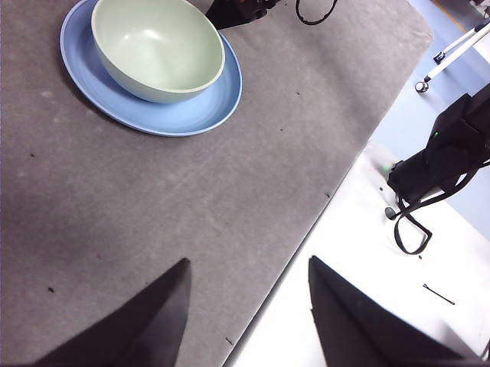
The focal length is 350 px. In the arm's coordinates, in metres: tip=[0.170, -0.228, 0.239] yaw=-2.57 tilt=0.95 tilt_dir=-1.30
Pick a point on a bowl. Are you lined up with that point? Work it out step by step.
Bowl: at (161, 47)
Spot straight below the gripper: (154, 340)
Offset right in the picture ≈ -0.039 m (as if seen from straight overhead; perspective puts the point's pixel right of the landing spot)
Offset up in the picture ≈ 0.327 m
Picture right, in the arm's axes = (cos(yaw), sin(yaw)) = (cos(-2.57), sin(-2.57)) = (-0.841, -0.541)
Picture up, in the arm's axes = (-sin(yaw), cos(yaw)) = (0.541, -0.841)
Move = offset right × picture right + offset up × picture up = -0.039 × (-0.841, -0.541) + 0.327 × (0.541, -0.841) = (0.210, -0.254) m
Target = tip + move = (0.170, -0.228) + (0.210, -0.254) = (0.380, -0.482) m
Distance to move = √(0.210² + (-0.254)²) = 0.330 m
Lined up (within 0.02 m)? 0.330 ≥ 0.02, so no
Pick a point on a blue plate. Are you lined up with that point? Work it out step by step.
Blue plate: at (197, 115)
Spot straight below the gripper: (154, 340)
Offset right in the picture ≈ 0.015 m
Offset up in the picture ≈ 0.241 m
Picture right, in the arm's axes = (cos(yaw), sin(yaw)) = (cos(-2.57), sin(-2.57)) = (-0.841, -0.541)
Picture up, in the arm's axes = (-sin(yaw), cos(yaw)) = (0.541, -0.841)
Move = offset right × picture right + offset up × picture up = 0.015 × (-0.841, -0.541) + 0.241 × (0.541, -0.841) = (0.118, -0.211) m
Target = tip + move = (0.170, -0.228) + (0.118, -0.211) = (0.288, -0.439) m
Distance to move = √(0.118² + (-0.211)²) = 0.242 m
Lined up (within 0.02 m)? 0.242 ≥ 0.02, so no
